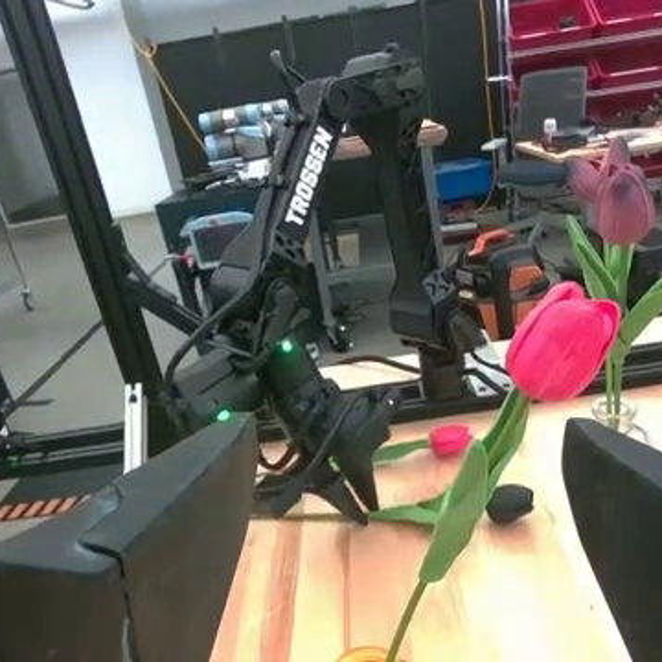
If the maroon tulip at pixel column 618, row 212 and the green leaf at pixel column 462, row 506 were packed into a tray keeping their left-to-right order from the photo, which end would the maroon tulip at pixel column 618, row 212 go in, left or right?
Right
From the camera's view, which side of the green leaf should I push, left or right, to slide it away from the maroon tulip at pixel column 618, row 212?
Right
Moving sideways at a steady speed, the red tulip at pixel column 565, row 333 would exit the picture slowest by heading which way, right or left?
Left
